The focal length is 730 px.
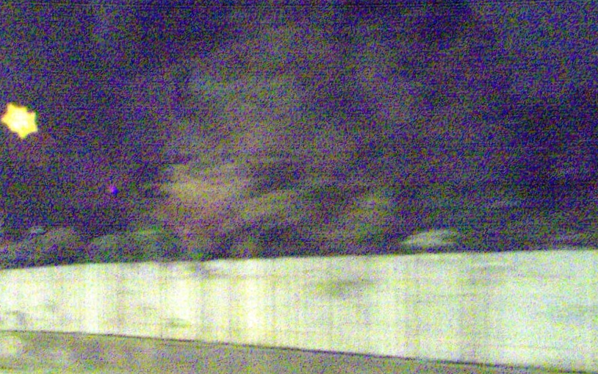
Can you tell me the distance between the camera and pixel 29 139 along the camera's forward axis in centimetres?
2866

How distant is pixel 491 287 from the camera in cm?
635

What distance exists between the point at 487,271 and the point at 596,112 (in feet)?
83.2

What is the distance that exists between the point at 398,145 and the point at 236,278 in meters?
2.30

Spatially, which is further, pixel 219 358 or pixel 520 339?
pixel 219 358

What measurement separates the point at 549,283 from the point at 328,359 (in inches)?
90.5

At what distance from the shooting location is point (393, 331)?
22.7 feet

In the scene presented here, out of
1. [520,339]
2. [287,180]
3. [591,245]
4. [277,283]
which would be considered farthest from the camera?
[287,180]

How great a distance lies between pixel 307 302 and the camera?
7.60 metres

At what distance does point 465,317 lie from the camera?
647 centimetres

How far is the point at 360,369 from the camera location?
23.0ft

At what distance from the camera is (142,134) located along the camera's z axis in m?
31.8

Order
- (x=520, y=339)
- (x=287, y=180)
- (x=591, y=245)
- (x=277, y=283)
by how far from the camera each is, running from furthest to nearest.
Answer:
(x=287, y=180) → (x=277, y=283) → (x=591, y=245) → (x=520, y=339)

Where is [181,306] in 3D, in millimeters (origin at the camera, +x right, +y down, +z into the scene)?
(-1443, 1410, 8823)

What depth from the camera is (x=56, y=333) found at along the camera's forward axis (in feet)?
34.6

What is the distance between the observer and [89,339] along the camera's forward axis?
973cm

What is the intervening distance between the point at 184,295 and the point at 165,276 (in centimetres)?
40

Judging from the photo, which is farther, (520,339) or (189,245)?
(189,245)

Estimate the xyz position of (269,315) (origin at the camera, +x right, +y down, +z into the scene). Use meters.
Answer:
(-0.33, 1.36, 7.89)

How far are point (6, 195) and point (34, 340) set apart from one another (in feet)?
68.6

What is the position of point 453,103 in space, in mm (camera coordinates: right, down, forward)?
(1803, -931, 8843)

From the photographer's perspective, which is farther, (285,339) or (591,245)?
(285,339)

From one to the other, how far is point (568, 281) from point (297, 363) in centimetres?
273
